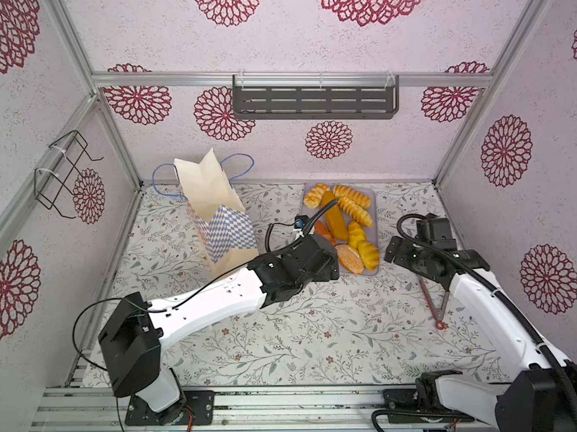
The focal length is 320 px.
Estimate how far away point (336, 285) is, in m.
0.97
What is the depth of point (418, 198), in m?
1.20
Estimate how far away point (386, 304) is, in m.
0.92
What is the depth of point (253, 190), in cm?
121.8
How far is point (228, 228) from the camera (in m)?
0.87
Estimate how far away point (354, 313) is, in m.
0.91
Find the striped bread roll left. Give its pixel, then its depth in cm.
(312, 199), 112.8 cm
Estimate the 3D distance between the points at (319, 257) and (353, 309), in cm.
41.5
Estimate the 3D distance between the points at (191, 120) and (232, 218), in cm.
43.7
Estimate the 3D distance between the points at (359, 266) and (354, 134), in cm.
47.4
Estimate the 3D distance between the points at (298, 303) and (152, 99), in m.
0.78
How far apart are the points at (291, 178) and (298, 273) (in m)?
0.74
